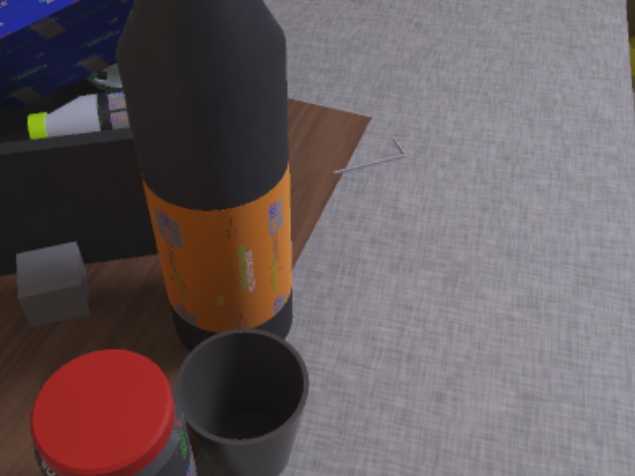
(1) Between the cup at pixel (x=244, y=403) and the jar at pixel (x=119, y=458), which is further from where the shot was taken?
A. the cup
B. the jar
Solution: A. the cup
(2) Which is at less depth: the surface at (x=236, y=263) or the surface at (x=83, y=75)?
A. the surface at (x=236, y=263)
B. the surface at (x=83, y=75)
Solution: A. the surface at (x=236, y=263)
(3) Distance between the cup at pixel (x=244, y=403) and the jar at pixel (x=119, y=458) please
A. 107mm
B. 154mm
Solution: B. 154mm
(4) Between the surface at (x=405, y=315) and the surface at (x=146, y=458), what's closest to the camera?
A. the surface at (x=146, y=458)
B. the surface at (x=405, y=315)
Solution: A. the surface at (x=146, y=458)
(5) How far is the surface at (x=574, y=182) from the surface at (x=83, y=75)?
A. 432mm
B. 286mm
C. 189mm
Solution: A. 432mm
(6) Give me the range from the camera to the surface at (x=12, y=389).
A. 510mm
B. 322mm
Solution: A. 510mm
